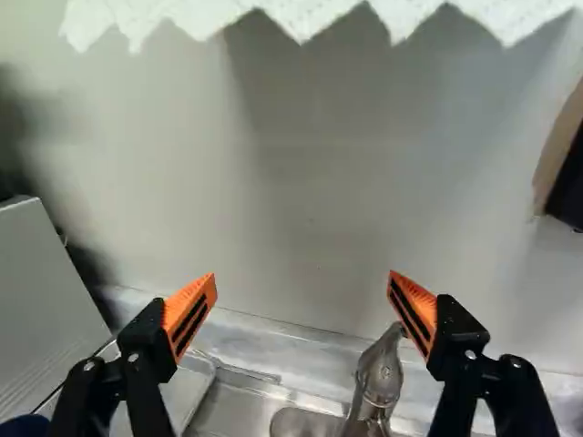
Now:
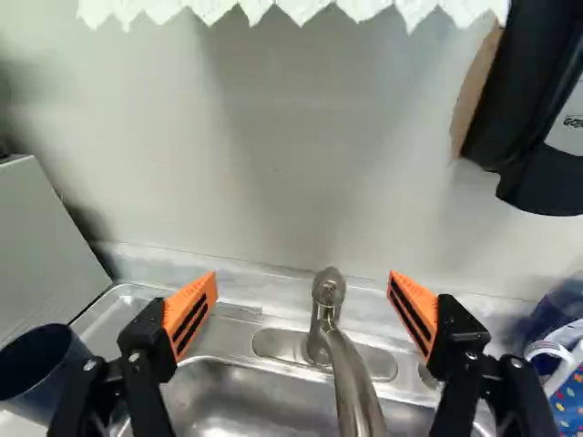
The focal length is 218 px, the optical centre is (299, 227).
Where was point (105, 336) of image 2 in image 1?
hidden
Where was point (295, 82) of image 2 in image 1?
[341, 123]
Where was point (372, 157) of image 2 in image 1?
[430, 210]
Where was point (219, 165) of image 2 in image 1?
[243, 211]
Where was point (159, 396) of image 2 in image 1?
on the gripper
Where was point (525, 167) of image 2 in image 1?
out of view
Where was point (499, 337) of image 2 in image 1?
[575, 425]
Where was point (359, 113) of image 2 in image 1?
[418, 159]
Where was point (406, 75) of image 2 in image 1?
[482, 117]
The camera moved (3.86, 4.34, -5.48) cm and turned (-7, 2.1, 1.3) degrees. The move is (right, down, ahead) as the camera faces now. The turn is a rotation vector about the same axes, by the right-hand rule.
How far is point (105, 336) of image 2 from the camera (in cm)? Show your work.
In image 1: hidden, so can't triangulate
Depth by eye ≈ 43.6 cm
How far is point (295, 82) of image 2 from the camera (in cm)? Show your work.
In image 1: (341, 123)
Lens distortion: small
With the camera's turn undone = (341, 123) rotated by (7, -2.1, -1.3) degrees = (333, 88)
Shift in x = 333 - 295 = 38 px
Pixels from centre = 333 - 299 = 34 px
Depth = (focal length × move right - pixels from centre × move ahead) / shift = (218 × 3.86 - 34 × (-5.48)) / 38 = (841.48 - (-186.32)) / 38 = 1027.8 / 38 = 27.0 cm
